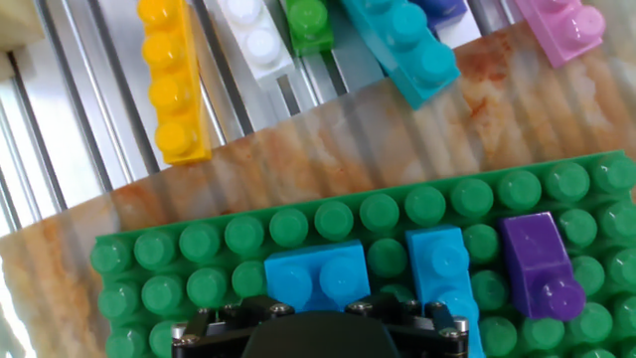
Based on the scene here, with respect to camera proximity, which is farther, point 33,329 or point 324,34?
point 33,329

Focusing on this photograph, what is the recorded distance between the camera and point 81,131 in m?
0.361

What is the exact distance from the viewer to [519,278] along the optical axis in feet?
0.947

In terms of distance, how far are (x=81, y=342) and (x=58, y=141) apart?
0.526 feet

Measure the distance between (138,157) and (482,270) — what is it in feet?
0.895

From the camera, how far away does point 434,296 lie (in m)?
0.280

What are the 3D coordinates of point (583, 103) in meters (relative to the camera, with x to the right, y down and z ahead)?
(0.200, -0.062, 0.344)

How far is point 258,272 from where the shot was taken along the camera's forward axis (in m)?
0.310

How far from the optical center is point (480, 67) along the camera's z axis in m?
0.349

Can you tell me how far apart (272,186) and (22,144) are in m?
0.206

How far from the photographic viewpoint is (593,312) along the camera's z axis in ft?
0.980

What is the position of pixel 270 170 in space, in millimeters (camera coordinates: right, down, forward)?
(-40, -12, 353)

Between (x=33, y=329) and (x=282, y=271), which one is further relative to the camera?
(x=33, y=329)

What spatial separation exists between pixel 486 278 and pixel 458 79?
0.153 m

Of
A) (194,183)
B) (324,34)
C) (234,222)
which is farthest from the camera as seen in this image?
(194,183)

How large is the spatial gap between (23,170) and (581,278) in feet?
1.394

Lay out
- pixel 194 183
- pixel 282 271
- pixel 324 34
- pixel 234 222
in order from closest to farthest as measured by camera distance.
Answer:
pixel 282 271 < pixel 234 222 < pixel 324 34 < pixel 194 183

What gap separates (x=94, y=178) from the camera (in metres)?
0.359

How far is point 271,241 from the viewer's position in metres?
0.323

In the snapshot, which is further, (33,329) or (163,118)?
(33,329)

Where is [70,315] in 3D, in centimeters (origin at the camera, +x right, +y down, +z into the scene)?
(-19.9, 10.3, 35.5)

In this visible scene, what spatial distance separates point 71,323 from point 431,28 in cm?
36.2

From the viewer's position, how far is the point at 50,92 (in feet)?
1.193
